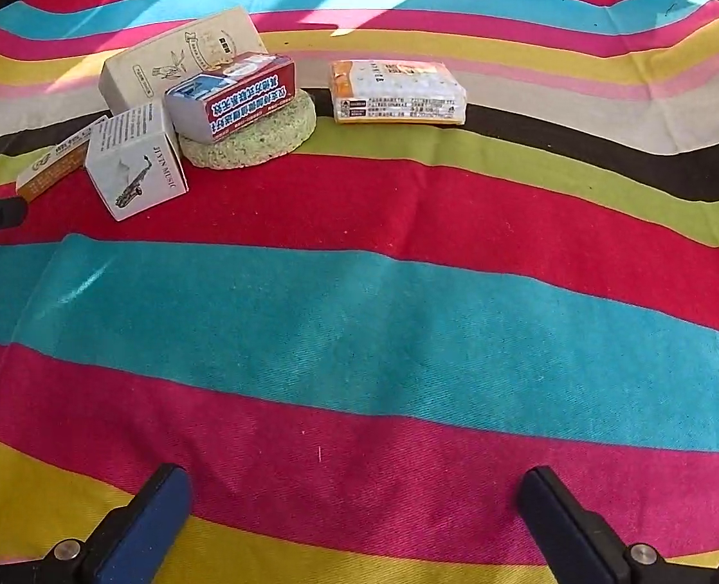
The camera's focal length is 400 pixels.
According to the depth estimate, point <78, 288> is six inches from the camera.
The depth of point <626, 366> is five inches.
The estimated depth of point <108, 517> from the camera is three inches.
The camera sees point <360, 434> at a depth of four inches.
